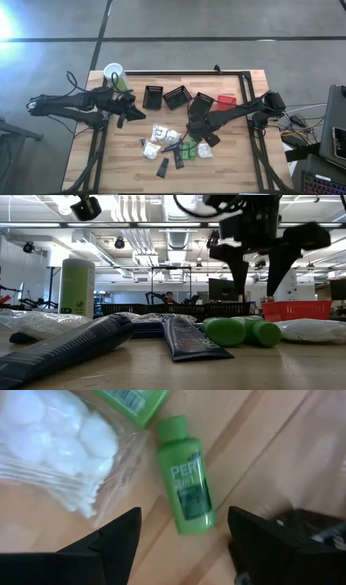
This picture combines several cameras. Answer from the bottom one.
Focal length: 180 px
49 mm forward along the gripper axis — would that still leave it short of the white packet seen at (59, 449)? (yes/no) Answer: No
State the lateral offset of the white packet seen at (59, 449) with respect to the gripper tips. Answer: It's 3.6 in left.
